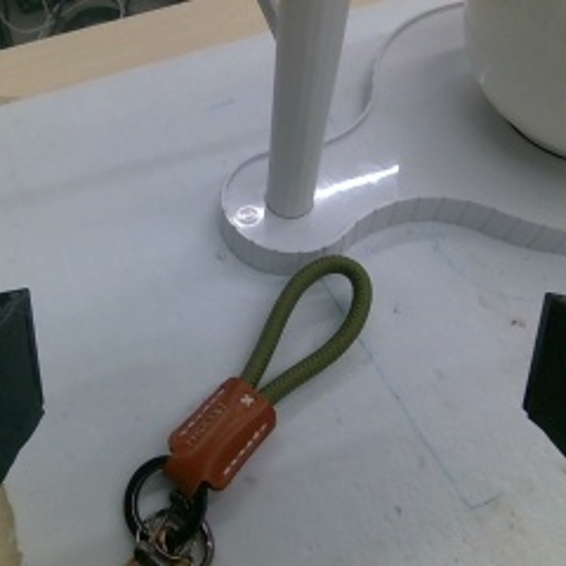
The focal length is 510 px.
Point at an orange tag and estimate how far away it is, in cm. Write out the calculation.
Location: (222, 432)
Edges: (176, 482), (261, 397)
Size in pixels = √((261 - 176)² + (482 - 397)²) = 120 px
Physical size ≈ 3.9 cm
Distance = focal length · physical size / size in pixels = 510 · 3.9 / 120 = 16.6 cm
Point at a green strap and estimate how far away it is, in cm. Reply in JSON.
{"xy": [328, 265], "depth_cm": 19.9}
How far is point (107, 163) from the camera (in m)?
0.25
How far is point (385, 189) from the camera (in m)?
0.22
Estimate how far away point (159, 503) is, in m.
0.17
